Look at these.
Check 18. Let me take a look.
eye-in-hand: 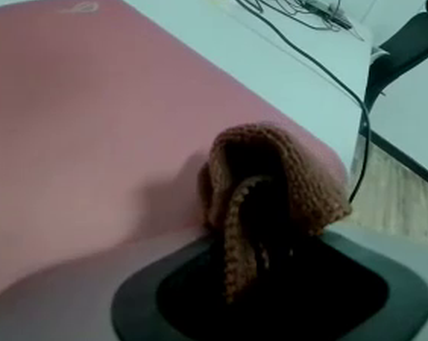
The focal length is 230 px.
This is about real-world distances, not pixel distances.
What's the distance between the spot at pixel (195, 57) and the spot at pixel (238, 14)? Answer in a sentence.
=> That's roughly 23.7 centimetres.
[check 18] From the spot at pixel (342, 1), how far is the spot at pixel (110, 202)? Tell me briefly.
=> Straight line: 176.2 centimetres.
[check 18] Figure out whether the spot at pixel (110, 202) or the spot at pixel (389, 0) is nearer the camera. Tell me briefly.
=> Going with the spot at pixel (110, 202).
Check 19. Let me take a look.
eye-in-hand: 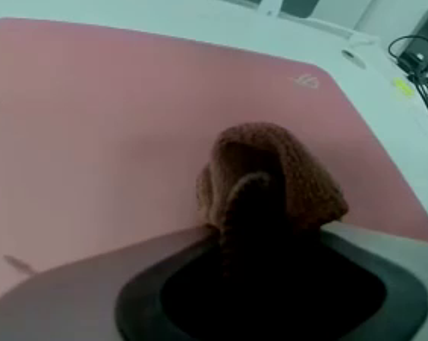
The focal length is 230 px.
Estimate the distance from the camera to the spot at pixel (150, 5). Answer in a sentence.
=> Its depth is about 26.6 centimetres.
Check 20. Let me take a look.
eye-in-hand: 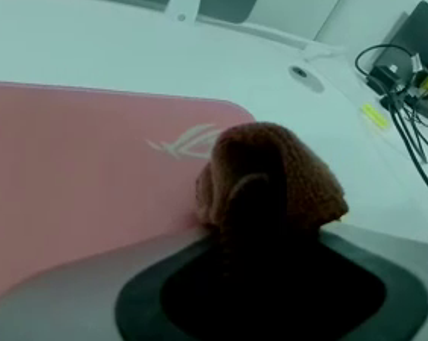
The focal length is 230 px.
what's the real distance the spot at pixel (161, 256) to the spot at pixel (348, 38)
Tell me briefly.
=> Approximately 77.1 centimetres.
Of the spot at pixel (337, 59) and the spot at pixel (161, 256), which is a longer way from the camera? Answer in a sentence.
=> That's the spot at pixel (337, 59).
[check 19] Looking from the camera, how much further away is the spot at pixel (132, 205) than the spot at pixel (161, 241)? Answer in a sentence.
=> That's about 4.9 centimetres.
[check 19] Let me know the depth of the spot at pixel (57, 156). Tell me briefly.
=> Around 13.7 centimetres.
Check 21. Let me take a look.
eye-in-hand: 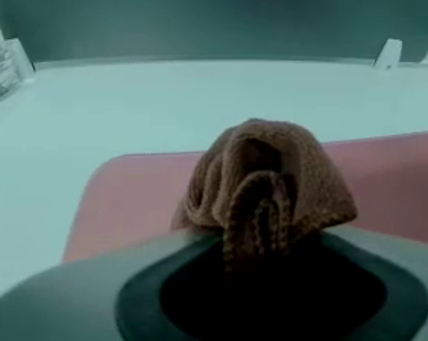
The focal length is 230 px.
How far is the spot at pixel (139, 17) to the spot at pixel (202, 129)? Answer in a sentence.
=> I get 17.5 centimetres.
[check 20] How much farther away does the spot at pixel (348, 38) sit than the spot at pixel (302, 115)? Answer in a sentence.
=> Depth difference is 30.4 centimetres.
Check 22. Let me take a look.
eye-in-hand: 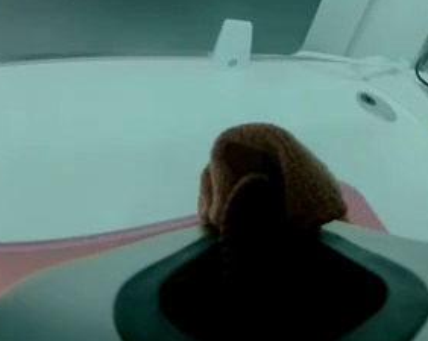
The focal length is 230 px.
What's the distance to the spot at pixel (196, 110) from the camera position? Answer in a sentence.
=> It's about 20.1 centimetres away.
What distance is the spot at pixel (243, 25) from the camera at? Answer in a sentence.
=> I'd estimate 21.0 centimetres.
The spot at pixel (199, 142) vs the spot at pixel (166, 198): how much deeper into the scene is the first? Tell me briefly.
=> About 2.9 centimetres.
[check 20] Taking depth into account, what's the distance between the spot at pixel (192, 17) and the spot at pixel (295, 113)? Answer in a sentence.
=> My estimate is 19.8 centimetres.
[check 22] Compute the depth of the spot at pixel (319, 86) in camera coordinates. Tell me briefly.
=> Estimated at 26.0 centimetres.
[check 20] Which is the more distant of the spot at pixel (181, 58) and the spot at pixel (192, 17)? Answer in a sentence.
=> That's the spot at pixel (192, 17).
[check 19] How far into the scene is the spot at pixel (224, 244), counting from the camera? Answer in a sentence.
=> I'd say 8.5 centimetres.
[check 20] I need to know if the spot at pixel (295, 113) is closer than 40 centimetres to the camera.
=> Yes.
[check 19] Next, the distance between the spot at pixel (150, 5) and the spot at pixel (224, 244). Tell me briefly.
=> roughly 32.2 centimetres
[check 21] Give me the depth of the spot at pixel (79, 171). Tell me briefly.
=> 18.3 centimetres.
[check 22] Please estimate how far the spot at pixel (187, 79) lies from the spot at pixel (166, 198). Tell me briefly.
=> 13.0 centimetres or so.
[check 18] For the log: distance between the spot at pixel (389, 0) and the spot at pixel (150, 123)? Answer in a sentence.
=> I get 174.9 centimetres.
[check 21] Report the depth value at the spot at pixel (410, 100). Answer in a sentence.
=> I'd estimate 23.4 centimetres.
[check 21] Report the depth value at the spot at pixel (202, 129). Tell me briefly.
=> Somewhere near 21.1 centimetres.
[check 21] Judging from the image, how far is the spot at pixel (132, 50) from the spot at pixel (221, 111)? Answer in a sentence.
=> It comes to 16.3 centimetres.
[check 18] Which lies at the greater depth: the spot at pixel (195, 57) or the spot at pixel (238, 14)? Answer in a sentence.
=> That's the spot at pixel (238, 14).
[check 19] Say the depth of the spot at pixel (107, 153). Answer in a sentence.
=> It's roughly 14.7 centimetres from the lens.
